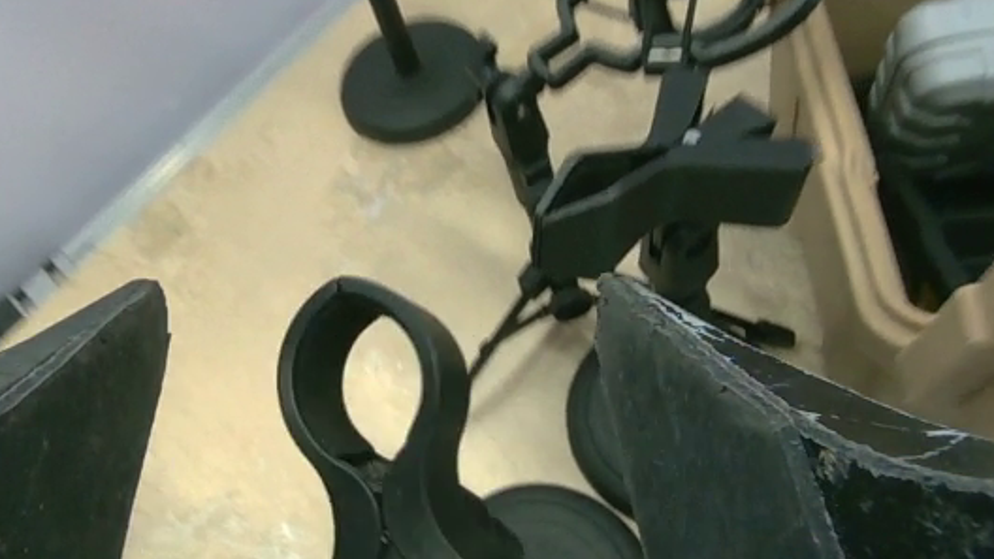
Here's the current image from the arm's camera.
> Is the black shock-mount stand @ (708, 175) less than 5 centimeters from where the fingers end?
no
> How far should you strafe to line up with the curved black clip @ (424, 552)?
right: 0.012 meters
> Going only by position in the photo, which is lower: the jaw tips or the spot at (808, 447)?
the spot at (808, 447)
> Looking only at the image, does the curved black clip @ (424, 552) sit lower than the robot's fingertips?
yes
